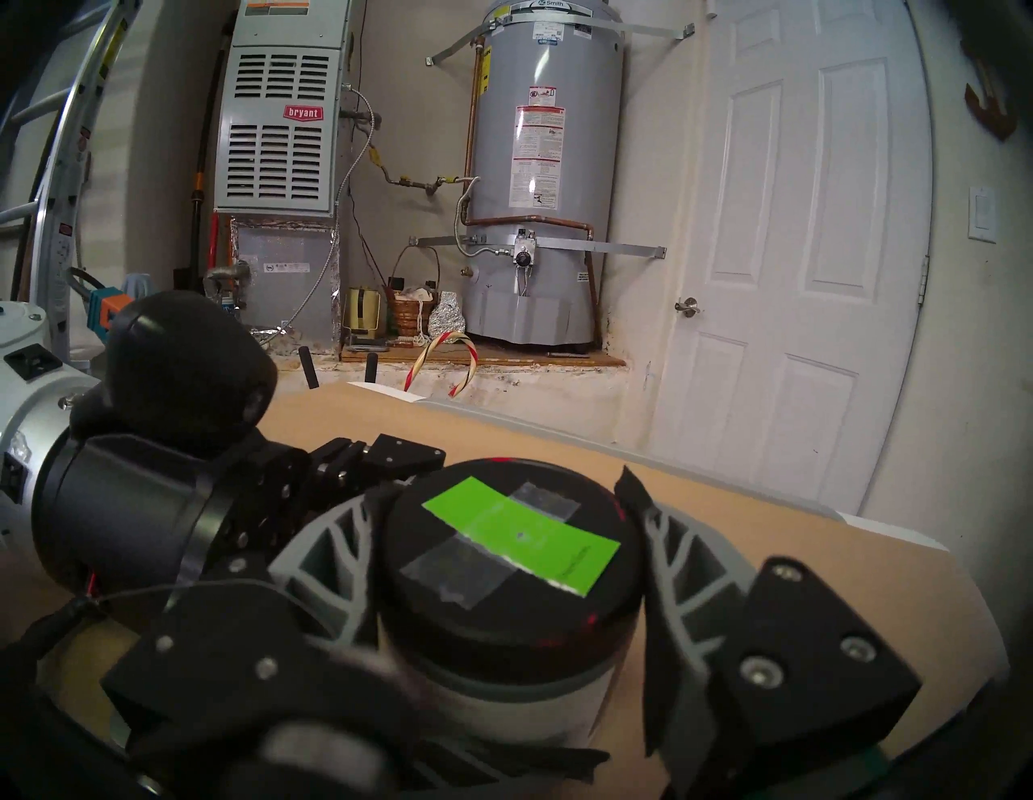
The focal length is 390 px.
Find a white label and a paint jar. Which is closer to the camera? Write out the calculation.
White label: at (539, 123), depth ≈ 139.3 cm
Paint jar: at (511, 562), depth ≈ 8.8 cm
Comparison: 8.8 < 139.3
Closer to the camera: paint jar
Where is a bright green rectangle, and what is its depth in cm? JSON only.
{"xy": [561, 554], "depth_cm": 9.1}
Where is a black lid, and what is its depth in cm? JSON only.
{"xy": [532, 632], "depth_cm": 7.4}
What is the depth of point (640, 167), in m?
1.541
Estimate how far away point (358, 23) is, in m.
1.102
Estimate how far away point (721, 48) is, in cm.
112.0
